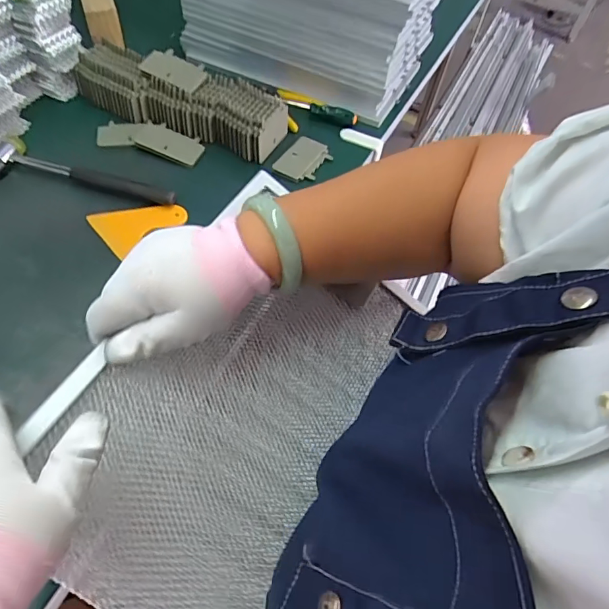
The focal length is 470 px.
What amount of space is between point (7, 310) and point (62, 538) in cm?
33.8

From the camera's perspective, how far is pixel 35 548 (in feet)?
0.606

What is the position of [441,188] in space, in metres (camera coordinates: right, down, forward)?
(0.097, -0.082, 0.346)

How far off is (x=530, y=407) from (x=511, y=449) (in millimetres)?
24

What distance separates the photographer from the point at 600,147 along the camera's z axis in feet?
0.874

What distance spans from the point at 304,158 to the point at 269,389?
38.0cm

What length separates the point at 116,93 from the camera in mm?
629

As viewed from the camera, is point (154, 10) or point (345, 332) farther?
point (154, 10)

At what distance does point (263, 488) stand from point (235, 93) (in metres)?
0.514

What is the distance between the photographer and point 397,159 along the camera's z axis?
13.84 inches

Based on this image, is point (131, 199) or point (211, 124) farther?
point (211, 124)

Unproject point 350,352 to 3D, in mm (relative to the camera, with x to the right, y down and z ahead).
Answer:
(38, 42, 398)

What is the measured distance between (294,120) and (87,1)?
37.5 cm

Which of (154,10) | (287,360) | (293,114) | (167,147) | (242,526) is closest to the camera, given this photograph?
(242,526)

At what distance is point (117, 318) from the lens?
29.2 cm

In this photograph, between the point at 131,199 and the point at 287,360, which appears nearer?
the point at 287,360

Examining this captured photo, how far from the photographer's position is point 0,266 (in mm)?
486

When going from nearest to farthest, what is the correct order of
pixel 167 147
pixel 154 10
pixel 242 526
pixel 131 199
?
pixel 242 526 < pixel 131 199 < pixel 167 147 < pixel 154 10

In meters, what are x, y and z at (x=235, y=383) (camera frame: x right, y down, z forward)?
(-0.054, 0.062, 0.353)

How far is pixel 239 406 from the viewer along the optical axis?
1.144 feet

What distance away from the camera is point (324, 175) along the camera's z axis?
2.078ft

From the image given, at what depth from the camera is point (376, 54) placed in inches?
25.73

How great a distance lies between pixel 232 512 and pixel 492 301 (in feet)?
0.721
